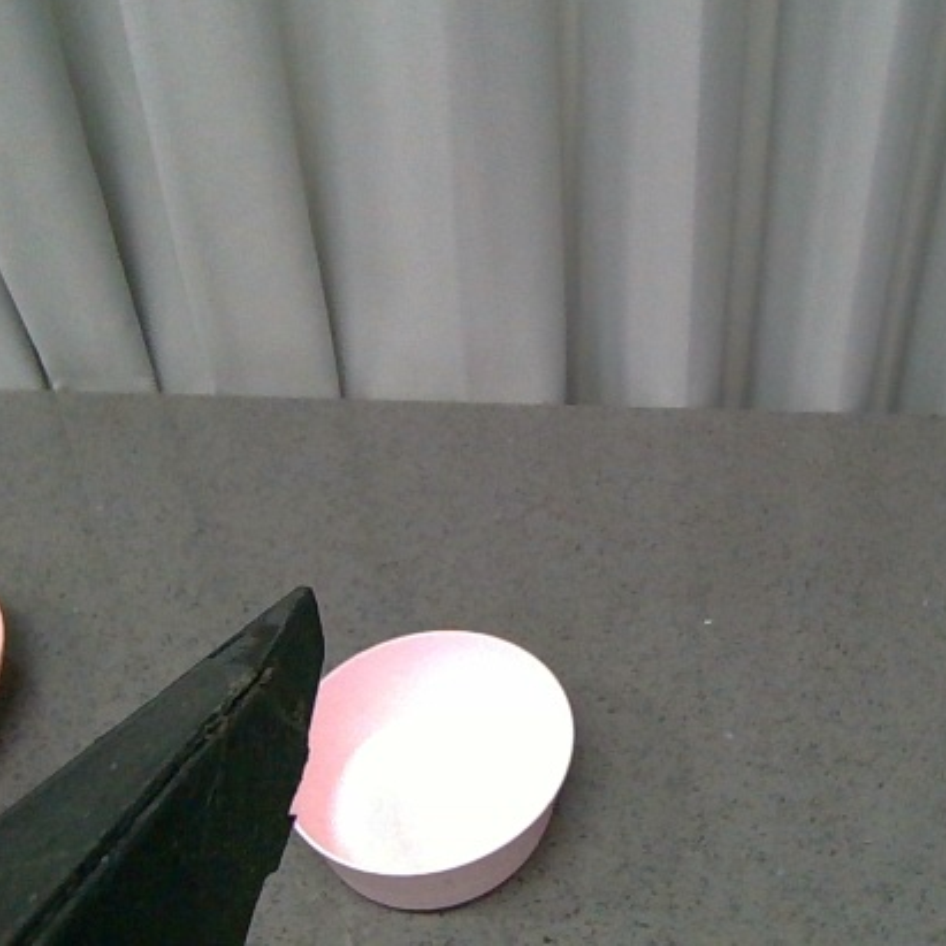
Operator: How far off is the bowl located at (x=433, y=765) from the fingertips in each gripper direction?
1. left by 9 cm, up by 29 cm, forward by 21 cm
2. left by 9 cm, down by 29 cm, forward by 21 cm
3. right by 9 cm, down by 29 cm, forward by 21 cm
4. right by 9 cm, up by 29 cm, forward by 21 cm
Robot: 2. left by 9 cm, down by 29 cm, forward by 21 cm
